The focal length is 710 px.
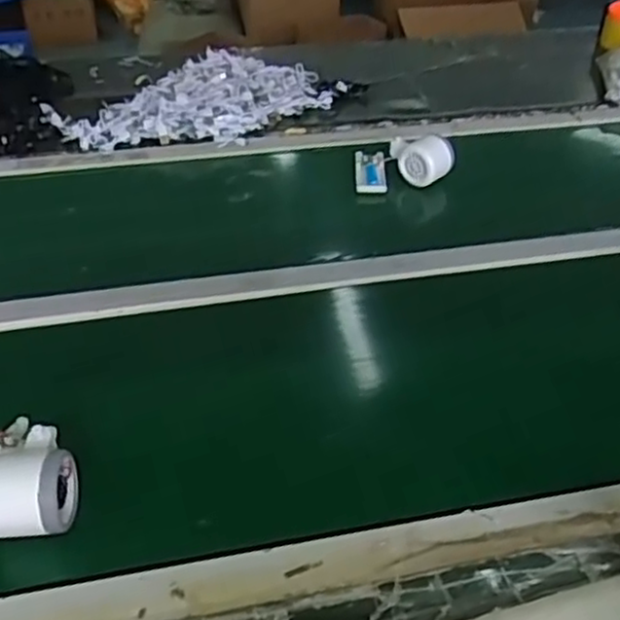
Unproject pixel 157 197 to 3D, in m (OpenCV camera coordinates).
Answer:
(-0.198, -0.146, 0.922)

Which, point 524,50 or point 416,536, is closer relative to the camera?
point 416,536

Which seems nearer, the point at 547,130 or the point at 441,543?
the point at 441,543

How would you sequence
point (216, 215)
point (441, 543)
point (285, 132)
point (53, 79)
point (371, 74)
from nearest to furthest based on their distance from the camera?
point (441, 543) < point (216, 215) < point (285, 132) < point (53, 79) < point (371, 74)

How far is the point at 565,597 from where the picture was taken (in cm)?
47.3

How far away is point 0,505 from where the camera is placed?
48.7 centimetres

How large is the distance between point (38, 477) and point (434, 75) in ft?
3.32

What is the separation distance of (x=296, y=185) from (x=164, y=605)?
594 millimetres

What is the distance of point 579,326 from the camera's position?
0.97 metres

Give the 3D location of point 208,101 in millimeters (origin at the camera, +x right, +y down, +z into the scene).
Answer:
(-150, -308, 1052)

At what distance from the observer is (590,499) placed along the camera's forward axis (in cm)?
54.0

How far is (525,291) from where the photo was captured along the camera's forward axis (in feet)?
3.43

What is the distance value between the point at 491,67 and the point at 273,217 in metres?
0.61

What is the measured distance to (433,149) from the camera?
91.3 cm

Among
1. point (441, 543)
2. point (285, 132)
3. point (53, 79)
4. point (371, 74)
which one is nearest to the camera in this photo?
point (441, 543)

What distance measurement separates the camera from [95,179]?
3.029 ft

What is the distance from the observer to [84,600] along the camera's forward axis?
1.547 feet

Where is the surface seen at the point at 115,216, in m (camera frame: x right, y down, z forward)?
(-0.247, -0.119, 0.906)

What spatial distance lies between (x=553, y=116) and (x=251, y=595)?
924mm

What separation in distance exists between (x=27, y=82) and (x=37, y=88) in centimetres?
2.0

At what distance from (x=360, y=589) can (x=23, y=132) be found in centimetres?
85.0

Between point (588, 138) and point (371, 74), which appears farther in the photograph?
point (371, 74)

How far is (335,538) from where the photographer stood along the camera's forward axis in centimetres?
50.9
